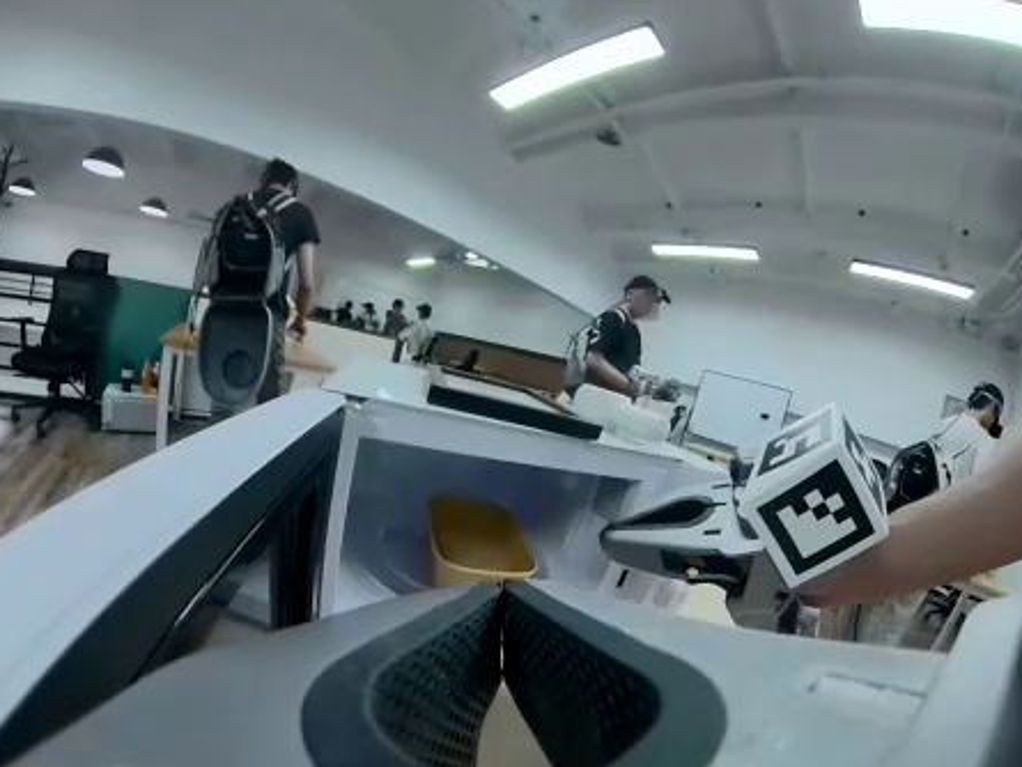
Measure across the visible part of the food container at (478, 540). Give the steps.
Real size ≈ 12.7 cm
Opposite edges: (430, 540), (527, 540)
Size in pixels = 527 - 430 = 97 px
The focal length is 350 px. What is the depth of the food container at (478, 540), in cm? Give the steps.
Distance = focal length * real size / size in pixels = 350 * 12.7 / 97 = 45.8 cm
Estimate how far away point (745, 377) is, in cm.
429.0
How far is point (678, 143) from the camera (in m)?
2.611
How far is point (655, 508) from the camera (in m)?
0.276
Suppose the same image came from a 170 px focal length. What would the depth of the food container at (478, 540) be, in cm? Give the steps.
Distance = focal length * real size / size in pixels = 170 * 12.7 / 97 = 22.3 cm
